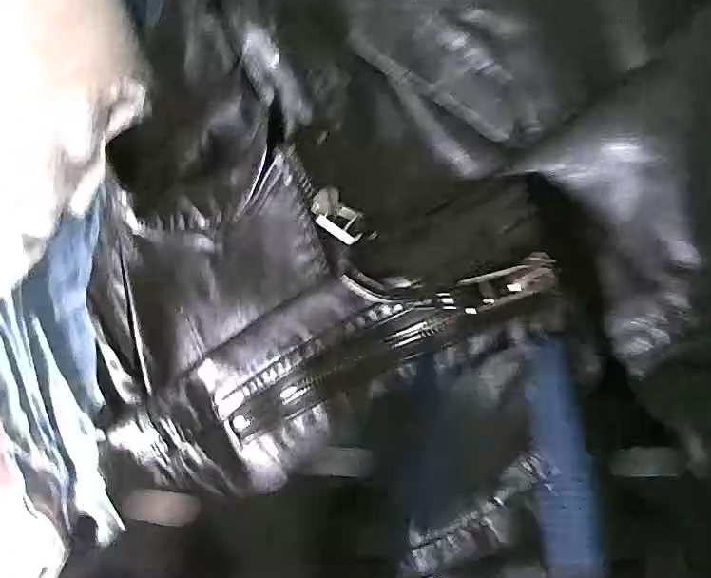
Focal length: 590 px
> Range to the surface at (x=2, y=169), in cm? Answer in a sentence.
The distance between the lens and the surface at (x=2, y=169) is 34.9 cm.
> How long would a straight line from the surface at (x=657, y=25) to the surface at (x=530, y=58) be, in cm? Answer in a sentence.
Taking depth into account, the surface at (x=657, y=25) and the surface at (x=530, y=58) are 4.2 cm apart.
> Need the camera-distance difference: the surface at (x=530, y=58) minus the surface at (x=657, y=25). Measure in cm. Answer in a sentence.
From the camera, the surface at (x=530, y=58) is more distant than the surface at (x=657, y=25) by 2.4 cm.
> What's the as-the-crow-flies distance from the surface at (x=2, y=169) to the surface at (x=25, y=104), in cm? Answer in a sentence.
The direct distance between the surface at (x=2, y=169) and the surface at (x=25, y=104) works out to 5.3 cm.
> How much is the distance from the surface at (x=620, y=14) to the surface at (x=5, y=117), in cm? Answer in a sentence.
A straight line from the surface at (x=620, y=14) to the surface at (x=5, y=117) would be 36.6 cm long.
> How far from the camera would you say the surface at (x=5, y=117) is, in cm? Answer in a sentence.
The depth of the surface at (x=5, y=117) is 32.9 cm.
